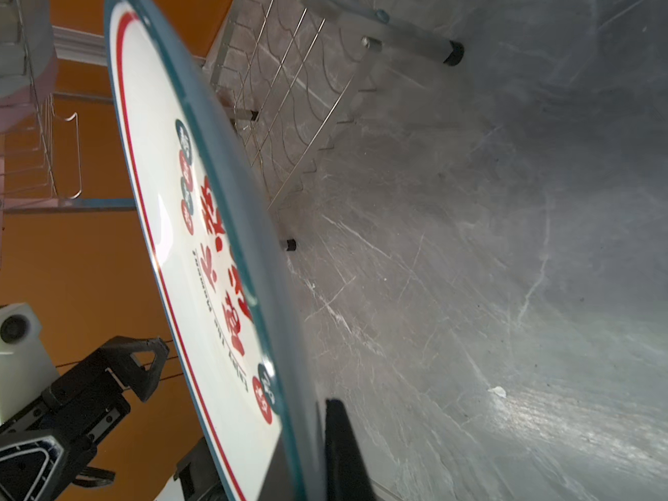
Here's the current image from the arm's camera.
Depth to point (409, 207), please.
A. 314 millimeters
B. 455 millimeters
A

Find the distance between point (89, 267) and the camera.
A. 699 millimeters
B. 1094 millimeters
A

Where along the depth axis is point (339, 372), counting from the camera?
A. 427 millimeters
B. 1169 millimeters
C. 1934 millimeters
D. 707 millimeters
A

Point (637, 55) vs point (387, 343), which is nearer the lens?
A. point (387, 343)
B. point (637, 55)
B

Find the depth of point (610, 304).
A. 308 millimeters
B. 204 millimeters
B

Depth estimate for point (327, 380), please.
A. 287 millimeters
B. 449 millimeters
B

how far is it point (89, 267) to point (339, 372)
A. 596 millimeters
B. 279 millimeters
A

